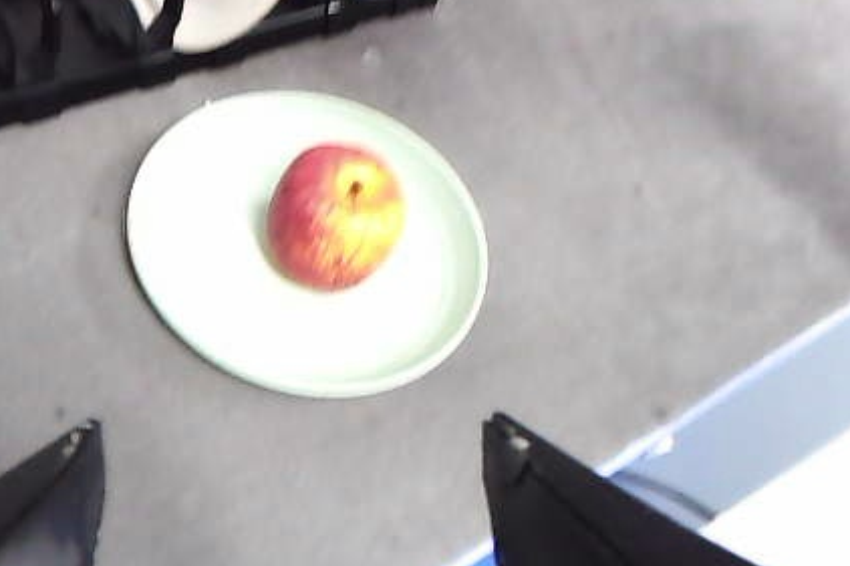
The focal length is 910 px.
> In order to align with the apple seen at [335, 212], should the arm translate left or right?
With respect to the fingers, the apple seen at [335, 212] is located on the right.
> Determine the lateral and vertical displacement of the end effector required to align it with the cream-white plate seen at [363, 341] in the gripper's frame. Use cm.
In the gripper frame, pointing the fingers straight at the cream-white plate seen at [363, 341] calls for a shift of 3.7 cm to the right and 13.9 cm down.
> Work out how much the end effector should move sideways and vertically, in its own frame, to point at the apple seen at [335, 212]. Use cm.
To center the apple seen at [335, 212] on the tool axis, the gripper moves 2.0 cm to the right and 6.6 cm down.
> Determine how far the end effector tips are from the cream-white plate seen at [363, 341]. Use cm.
The cream-white plate seen at [363, 341] sits 35.8 cm from the gripper's fingertips.
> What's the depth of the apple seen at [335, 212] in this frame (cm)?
The apple seen at [335, 212] is at a depth of 46.0 cm.
